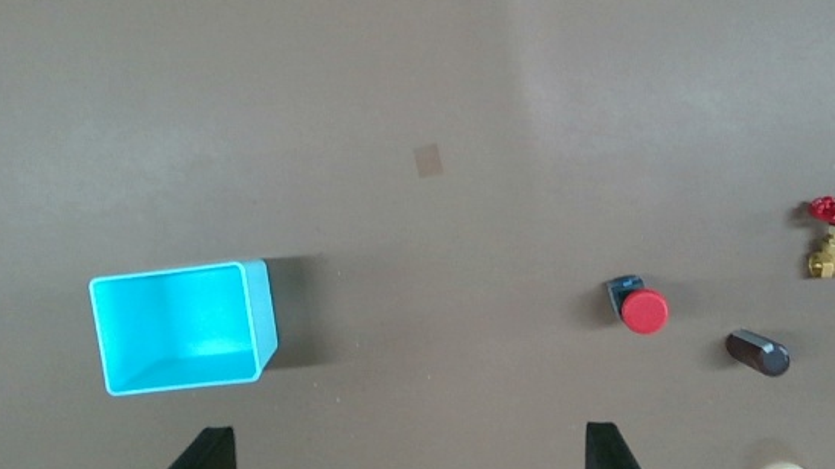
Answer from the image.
Edge to edge, how wide is the red button at [645, 306] in centimetres?
=> 3.8
How much distance separates the camera from the red button at [645, 306] in centimetres?
=> 49.4
